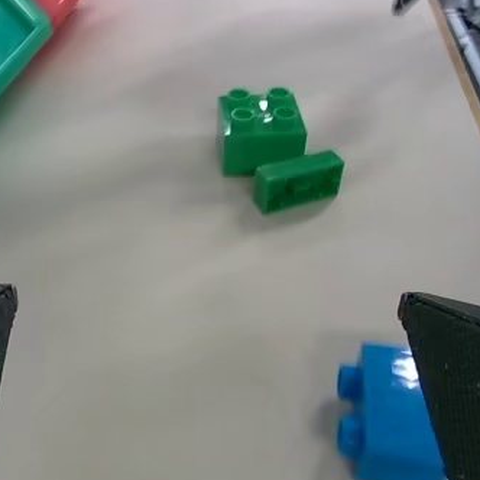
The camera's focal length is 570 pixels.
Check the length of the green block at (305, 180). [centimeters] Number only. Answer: 3
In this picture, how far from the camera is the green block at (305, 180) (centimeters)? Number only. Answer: 21
